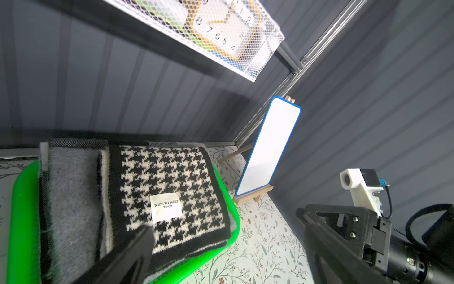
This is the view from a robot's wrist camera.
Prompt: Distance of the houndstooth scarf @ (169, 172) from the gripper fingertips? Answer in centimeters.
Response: 22.5 centimeters.

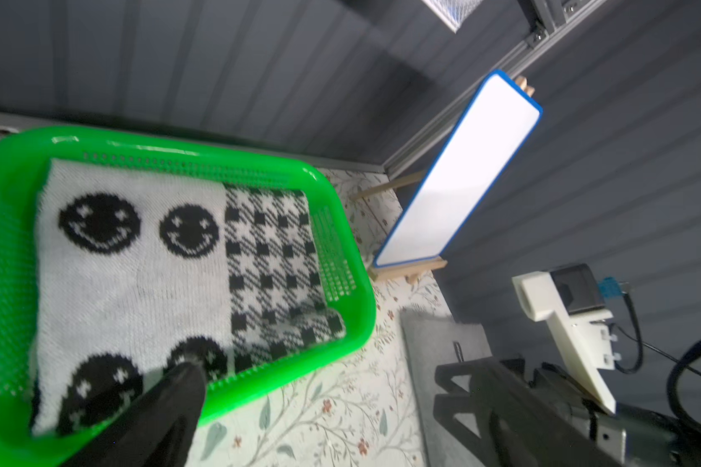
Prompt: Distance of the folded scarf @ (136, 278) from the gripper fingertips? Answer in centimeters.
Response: 26.5 centimeters.

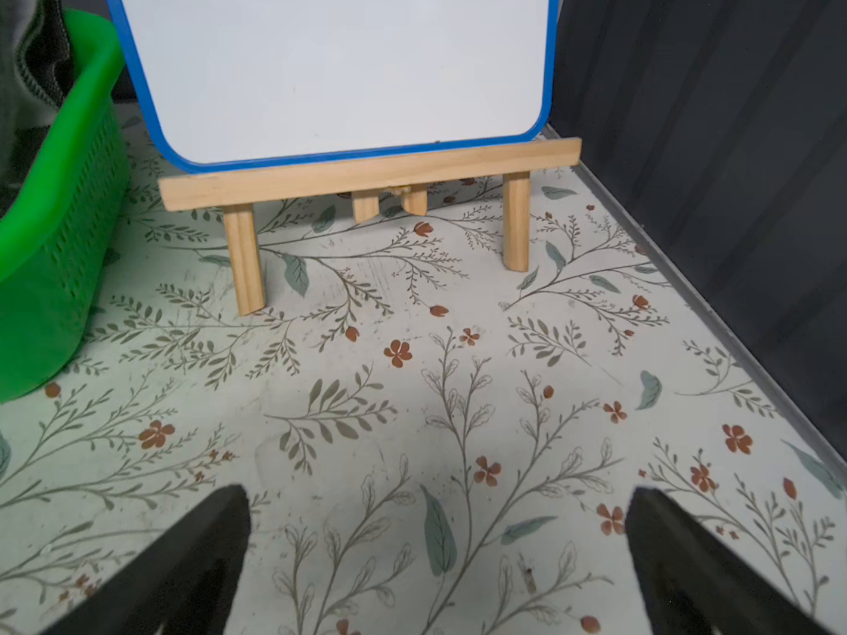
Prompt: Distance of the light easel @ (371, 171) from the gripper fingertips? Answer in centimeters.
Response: 16.2 centimeters.

